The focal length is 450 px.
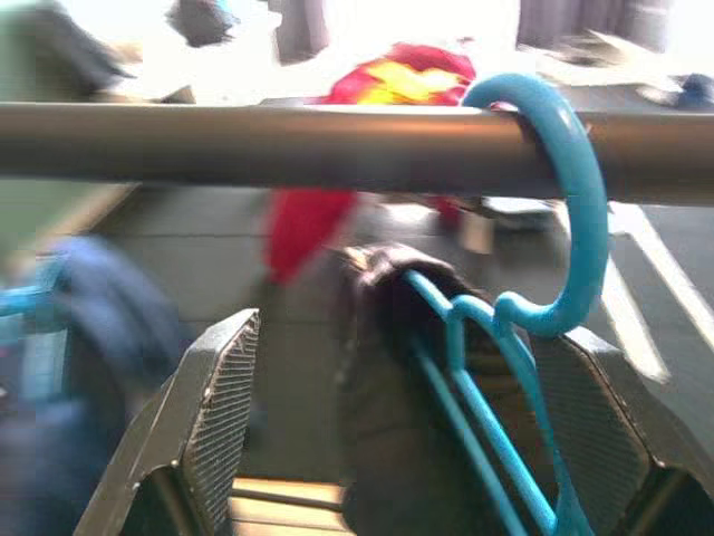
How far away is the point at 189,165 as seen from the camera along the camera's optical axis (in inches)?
4.79

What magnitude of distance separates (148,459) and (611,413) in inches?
2.82

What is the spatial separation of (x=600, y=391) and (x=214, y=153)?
0.337 ft

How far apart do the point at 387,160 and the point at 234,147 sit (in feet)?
0.131

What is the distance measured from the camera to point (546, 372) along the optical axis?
0.101 metres

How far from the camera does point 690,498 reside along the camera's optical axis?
0.066 metres

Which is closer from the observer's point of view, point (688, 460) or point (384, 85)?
point (688, 460)

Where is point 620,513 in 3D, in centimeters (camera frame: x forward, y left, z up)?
(7.2, -4.1, -3.9)

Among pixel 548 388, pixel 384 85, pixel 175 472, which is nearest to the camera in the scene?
pixel 175 472

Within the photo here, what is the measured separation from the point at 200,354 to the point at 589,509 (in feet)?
0.246

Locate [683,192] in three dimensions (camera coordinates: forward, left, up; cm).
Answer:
(10.6, -7.6, 1.7)

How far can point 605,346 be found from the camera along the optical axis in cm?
8.7

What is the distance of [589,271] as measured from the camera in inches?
3.69

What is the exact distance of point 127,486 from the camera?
6.4cm

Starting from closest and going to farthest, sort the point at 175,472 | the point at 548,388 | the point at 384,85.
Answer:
the point at 175,472 < the point at 548,388 < the point at 384,85

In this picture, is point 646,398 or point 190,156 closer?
point 646,398

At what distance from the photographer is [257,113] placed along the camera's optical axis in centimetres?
11.9

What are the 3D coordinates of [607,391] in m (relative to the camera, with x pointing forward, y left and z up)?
(0.076, -0.041, -0.021)

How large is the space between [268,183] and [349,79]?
1169mm

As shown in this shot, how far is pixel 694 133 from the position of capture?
10.2 centimetres

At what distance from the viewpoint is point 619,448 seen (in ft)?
0.235

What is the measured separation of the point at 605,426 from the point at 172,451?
0.069 meters

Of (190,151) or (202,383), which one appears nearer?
(202,383)
